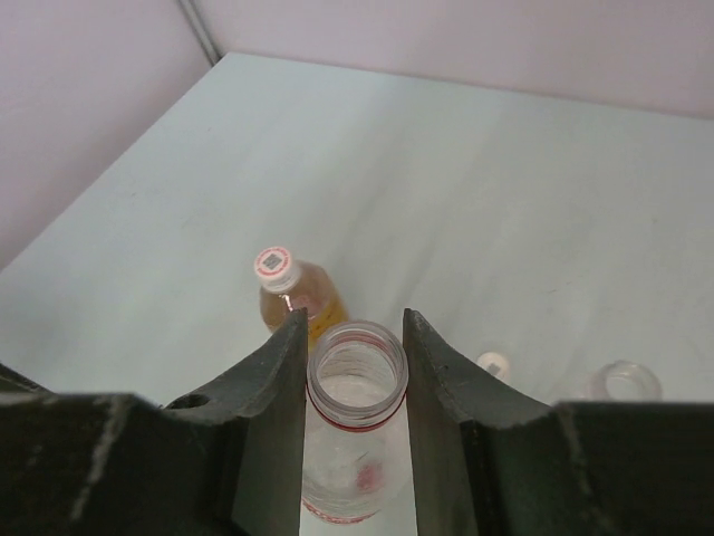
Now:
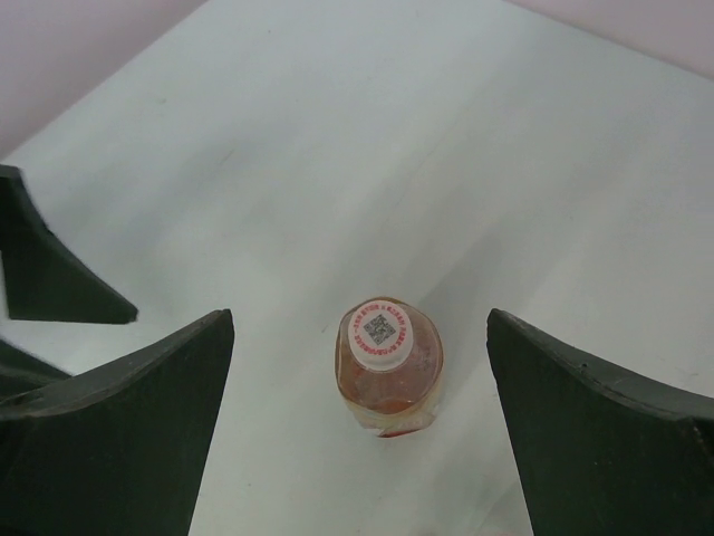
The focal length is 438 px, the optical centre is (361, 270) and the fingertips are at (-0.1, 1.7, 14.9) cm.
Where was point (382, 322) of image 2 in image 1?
[273, 257]
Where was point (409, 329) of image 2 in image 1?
[290, 258]
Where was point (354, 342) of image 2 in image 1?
[257, 272]
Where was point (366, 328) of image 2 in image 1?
[264, 263]
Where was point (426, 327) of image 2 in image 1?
[317, 271]
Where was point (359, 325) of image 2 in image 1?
[260, 262]
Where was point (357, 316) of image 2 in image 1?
[258, 258]
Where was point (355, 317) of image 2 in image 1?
[257, 259]
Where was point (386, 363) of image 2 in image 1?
[280, 282]
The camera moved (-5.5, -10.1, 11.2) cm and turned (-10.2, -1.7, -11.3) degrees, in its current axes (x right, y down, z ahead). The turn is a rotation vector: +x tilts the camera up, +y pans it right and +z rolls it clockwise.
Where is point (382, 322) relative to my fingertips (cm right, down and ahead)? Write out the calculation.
Match in image 1: (273, 257)
Lens distortion: small
Without the rotation = (273, 257) rotated by (10.2, 1.7, 11.3) degrees = (296, 162)
Shift in y = 162 - 322 = -160 px
Pixels from centre = 162 - 270 = -108 px
Depth = (focal length · move down - pixels from centre · move ahead) / shift = (438 · (-10.1) - (-108) · 11.2) / (-160) = (-4423.8 - (-1209.6)) / (-160) = -3214.2 / (-160) = 20.1 cm
Right of the camera = (x - centre x) · depth / focal length = (382 - 361) · 20.1 / 438 = 1.0 cm
Down from the camera = (y - centre y) · depth / focal length = (322 - 270) · 20.1 / 438 = 2.4 cm
From the fingertips = (right, down, depth) - fingertips = (1.0, 2.4, 20.1) - (-0.1, 1.7, 14.9) = (1.1, 0.7, 5.2) cm
Between the fingers? no
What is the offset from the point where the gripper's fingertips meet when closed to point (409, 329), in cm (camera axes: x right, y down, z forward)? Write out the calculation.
Match in image 1: (290, 258)
Lens distortion: small
Without the rotation = (290, 258) rotated by (10.2, 1.7, 11.3) degrees = (313, 167)
Shift in y = 167 - 329 = -162 px
Pixels from centre = 167 - 270 = -103 px
Depth = (focal length · move down - pixels from centre · move ahead) / shift = (438 · (-10.1) - (-103) · 11.2) / (-162) = (-4423.8 - (-1153.6)) / (-162) = -3270.2 / (-162) = 20.2 cm
Right of the camera = (x - centre x) · depth / focal length = (409 - 361) · 20.2 / 438 = 2.2 cm
Down from the camera = (y - centre y) · depth / focal length = (329 - 270) · 20.2 / 438 = 2.7 cm
From the fingertips = (right, down, depth) - fingertips = (2.2, 2.7, 20.2) - (-0.1, 1.7, 14.9) = (2.3, 1.0, 5.3) cm
Between the fingers? no
